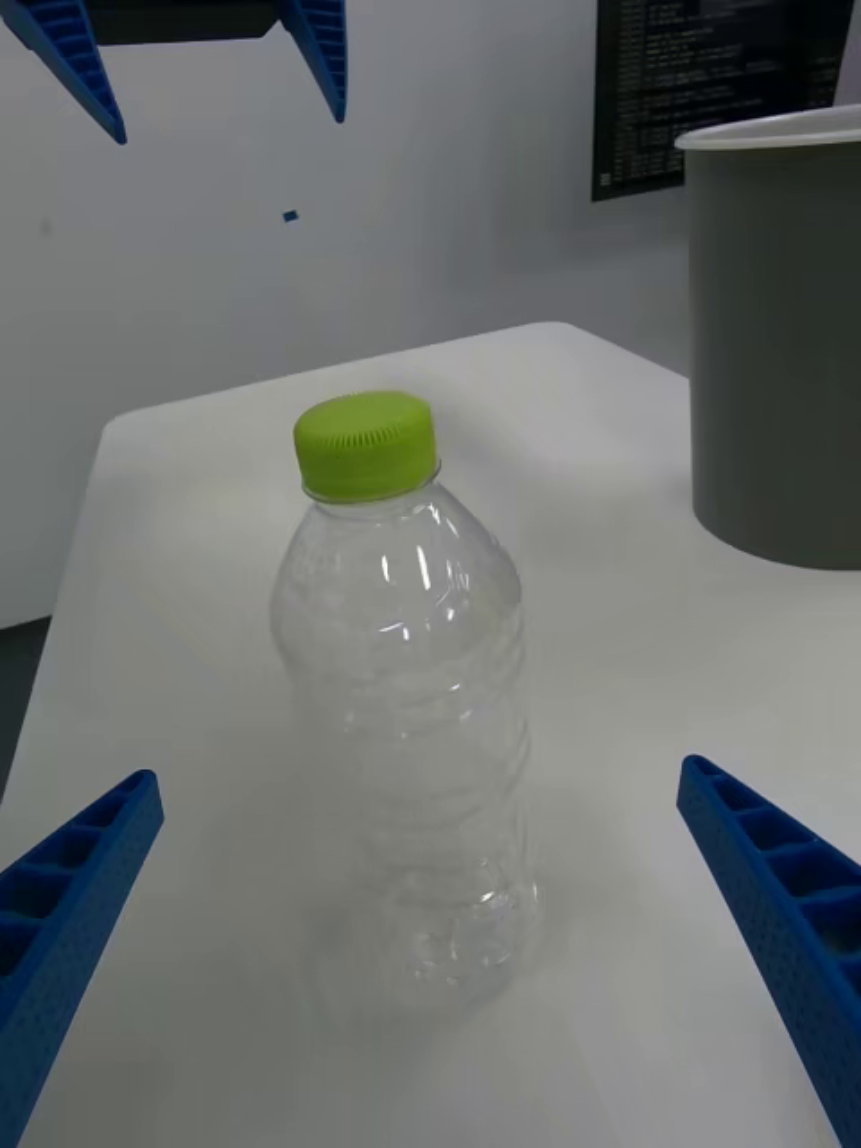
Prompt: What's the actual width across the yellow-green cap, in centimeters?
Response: 2.9

